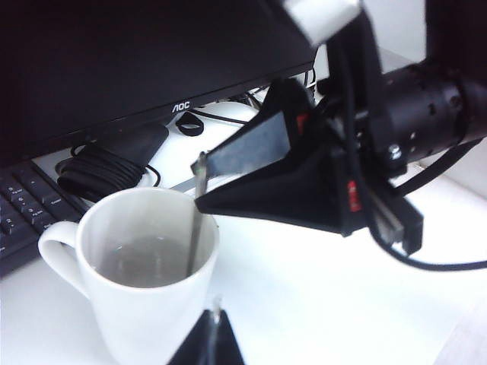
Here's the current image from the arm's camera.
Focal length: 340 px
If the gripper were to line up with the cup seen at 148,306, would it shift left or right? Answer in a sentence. For alignment with the cup seen at 148,306, the direction of travel is left.
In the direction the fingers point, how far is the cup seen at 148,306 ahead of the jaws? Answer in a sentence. Counting only the direction the gripper points, the cup seen at 148,306 is ahead of the jaw tips by 6.9 cm.
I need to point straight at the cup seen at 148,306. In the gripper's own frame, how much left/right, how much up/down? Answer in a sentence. The alignment correction needed for the cup seen at 148,306 in the tool frame is 4.7 cm left and 7.2 cm down.
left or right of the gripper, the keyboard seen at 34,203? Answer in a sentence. Measured against the claw, the keyboard seen at 34,203 lies left.
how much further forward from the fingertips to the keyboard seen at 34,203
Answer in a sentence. In the gripper's forward direction, the gap from the tips to the keyboard seen at 34,203 measures 20.5 cm.
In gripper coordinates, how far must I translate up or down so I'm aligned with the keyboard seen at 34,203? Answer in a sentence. The TCP, moving up or down in the gripper's frame to center on the keyboard seen at 34,203, needs to go 9.2 cm down.
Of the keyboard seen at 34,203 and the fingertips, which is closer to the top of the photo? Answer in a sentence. The keyboard seen at 34,203 is nearer the top of the photo than the fingertips.
